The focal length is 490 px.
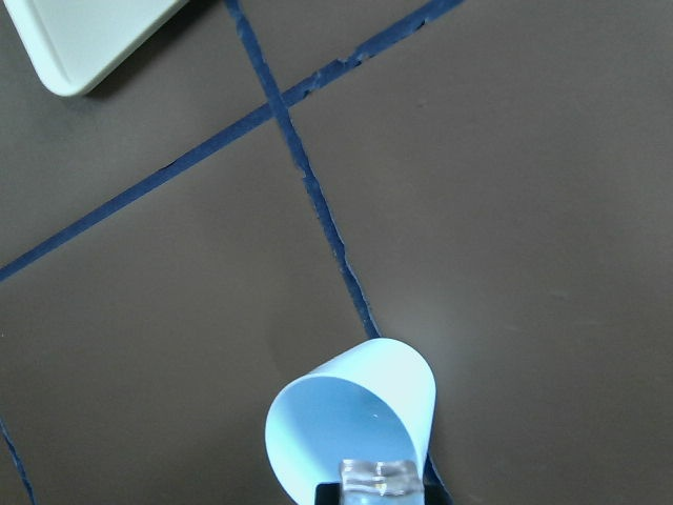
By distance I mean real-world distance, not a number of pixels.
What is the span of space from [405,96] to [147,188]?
0.196 metres

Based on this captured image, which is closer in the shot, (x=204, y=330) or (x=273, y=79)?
(x=273, y=79)

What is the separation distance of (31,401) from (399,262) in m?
0.371

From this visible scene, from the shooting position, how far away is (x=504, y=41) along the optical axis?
245 mm

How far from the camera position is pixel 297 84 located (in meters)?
0.292

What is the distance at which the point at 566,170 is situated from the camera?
24.3 cm

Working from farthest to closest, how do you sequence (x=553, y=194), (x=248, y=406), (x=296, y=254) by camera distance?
1. (x=248, y=406)
2. (x=296, y=254)
3. (x=553, y=194)

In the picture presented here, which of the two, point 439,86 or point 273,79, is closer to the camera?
point 439,86

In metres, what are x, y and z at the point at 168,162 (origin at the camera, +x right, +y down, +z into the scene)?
(-0.117, -0.061, 0.337)

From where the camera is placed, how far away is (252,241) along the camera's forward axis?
321 millimetres

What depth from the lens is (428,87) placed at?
263mm

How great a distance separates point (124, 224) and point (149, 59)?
0.119 metres

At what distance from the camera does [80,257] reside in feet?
1.266

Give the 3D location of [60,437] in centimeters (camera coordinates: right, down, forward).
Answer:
(-24.6, 16.5, 42.9)

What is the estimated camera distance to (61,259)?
1.293 feet

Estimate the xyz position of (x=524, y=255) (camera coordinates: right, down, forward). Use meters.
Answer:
(0.099, 0.002, 0.257)

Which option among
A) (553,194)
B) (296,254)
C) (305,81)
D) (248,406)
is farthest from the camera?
(248,406)

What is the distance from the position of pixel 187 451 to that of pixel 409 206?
0.842ft

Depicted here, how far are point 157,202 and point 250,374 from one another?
13.9 cm

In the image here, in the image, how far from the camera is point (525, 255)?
0.257 m

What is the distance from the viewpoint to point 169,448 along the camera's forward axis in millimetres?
380

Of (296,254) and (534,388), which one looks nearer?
(534,388)

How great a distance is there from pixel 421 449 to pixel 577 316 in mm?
108
